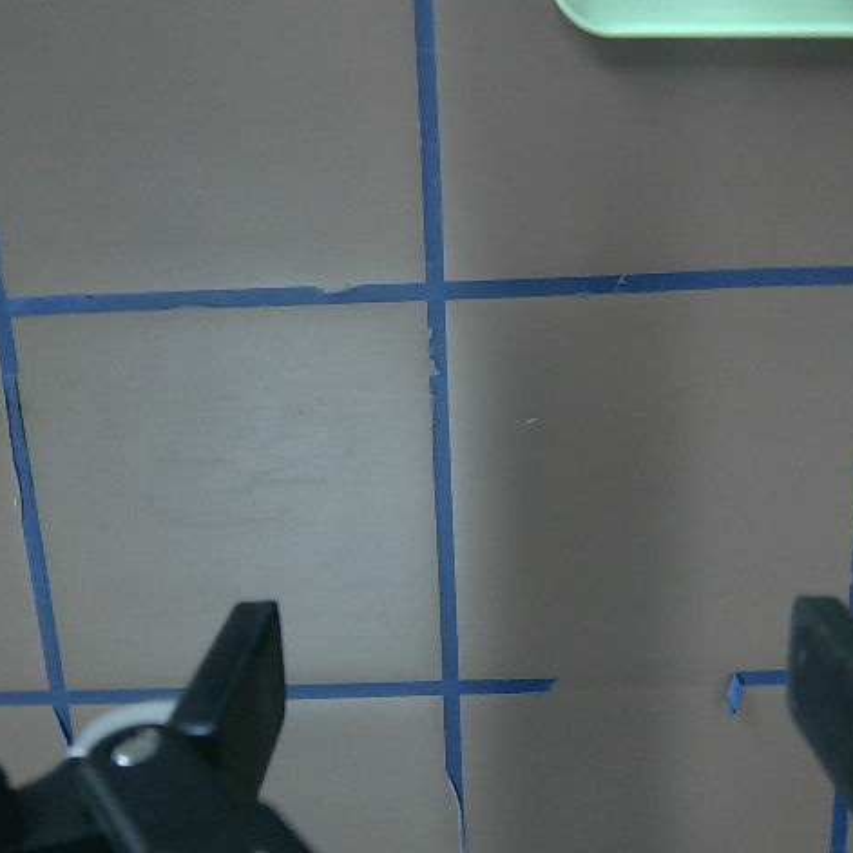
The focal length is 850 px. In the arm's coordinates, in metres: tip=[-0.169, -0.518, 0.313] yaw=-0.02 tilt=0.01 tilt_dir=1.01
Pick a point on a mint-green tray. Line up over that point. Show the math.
Mint-green tray: pixel (605, 9)
Where the gripper would land: (503, 376)
Error right in the picture ≈ 0.054 m
Error up in the picture ≈ 0.184 m
Picture right, in the arm's axes = (cos(yaw), sin(yaw)) = (cos(-0.02), sin(-0.02)) = (1.000, -0.020)
Picture up, in the arm's axes = (-sin(yaw), cos(yaw)) = (0.020, 1.000)
Move = error right × picture right + error up × picture up = 0.054 × (1.000, -0.020) + 0.184 × (0.020, 1.000) = (0.058, 0.183) m
Goal = tip + move = (-0.169, -0.518) + (0.058, 0.183) = (-0.111, -0.335) m
Distance to move = √(0.058² + 0.183²) = 0.192 m
Already lined up (within 0.02 m)? 0.192 ≥ 0.02, so no
